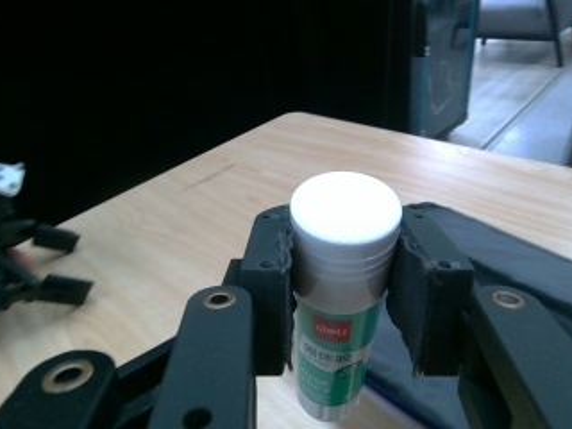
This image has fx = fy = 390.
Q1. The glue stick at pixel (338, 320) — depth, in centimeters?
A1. About 9.5 cm.

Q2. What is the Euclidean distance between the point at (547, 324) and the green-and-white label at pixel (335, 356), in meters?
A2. About 0.060 m.

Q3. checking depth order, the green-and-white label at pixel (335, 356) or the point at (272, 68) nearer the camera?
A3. The green-and-white label at pixel (335, 356).

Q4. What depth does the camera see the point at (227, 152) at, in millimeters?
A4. About 599 mm.

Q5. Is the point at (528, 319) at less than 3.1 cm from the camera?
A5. No.

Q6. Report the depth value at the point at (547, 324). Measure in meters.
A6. About 0.061 m.

